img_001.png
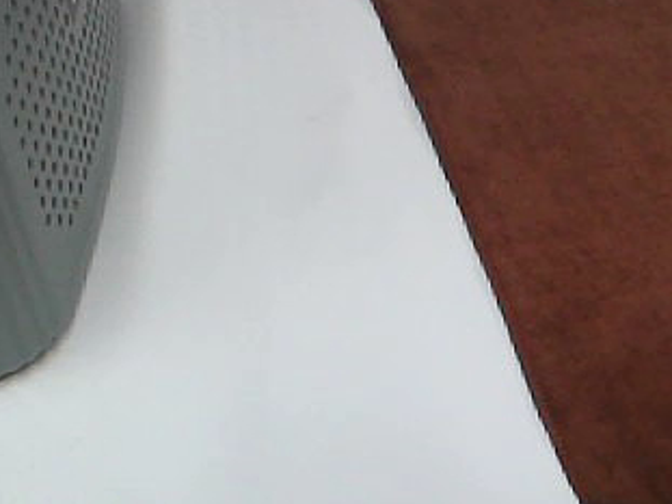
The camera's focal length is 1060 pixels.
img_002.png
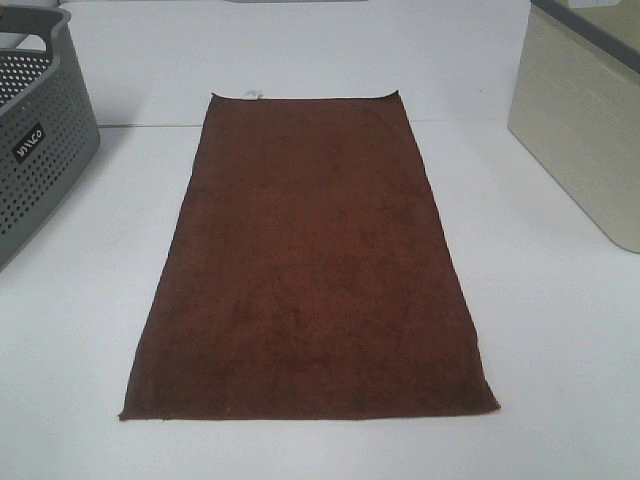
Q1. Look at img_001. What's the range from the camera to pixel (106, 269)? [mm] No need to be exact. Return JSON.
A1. {"result_mm": 501}

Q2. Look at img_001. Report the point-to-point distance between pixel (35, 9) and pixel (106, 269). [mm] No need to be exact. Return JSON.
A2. {"result_mm": 132}

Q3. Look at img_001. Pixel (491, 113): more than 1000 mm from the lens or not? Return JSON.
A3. {"result": false}

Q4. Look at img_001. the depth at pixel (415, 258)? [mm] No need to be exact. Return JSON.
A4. {"result_mm": 500}

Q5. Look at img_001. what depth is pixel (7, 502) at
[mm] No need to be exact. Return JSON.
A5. {"result_mm": 415}

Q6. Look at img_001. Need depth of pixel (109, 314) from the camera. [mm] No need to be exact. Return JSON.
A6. {"result_mm": 482}

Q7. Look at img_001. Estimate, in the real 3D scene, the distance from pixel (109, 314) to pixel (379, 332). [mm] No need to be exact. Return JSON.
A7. {"result_mm": 122}

